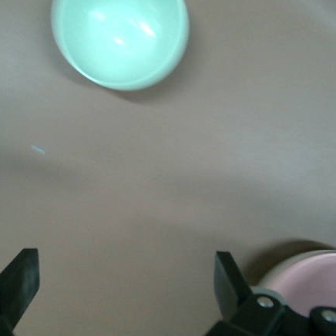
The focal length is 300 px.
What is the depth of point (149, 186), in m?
0.38
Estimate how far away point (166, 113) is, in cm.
37.2
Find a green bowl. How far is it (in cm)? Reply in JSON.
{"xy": [120, 23], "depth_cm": 34.5}
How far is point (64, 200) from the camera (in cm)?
37.6
